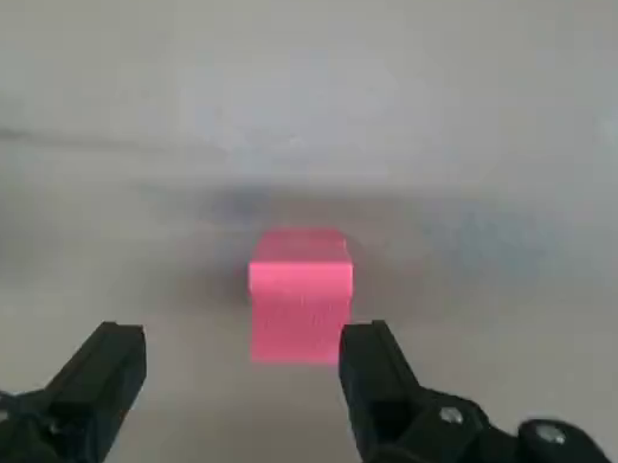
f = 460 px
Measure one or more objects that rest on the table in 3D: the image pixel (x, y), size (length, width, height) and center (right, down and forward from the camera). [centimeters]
pink block: [301, 280], [6.1, 6.0, 12.1], [-0.6, 3.5, 32.9] cm

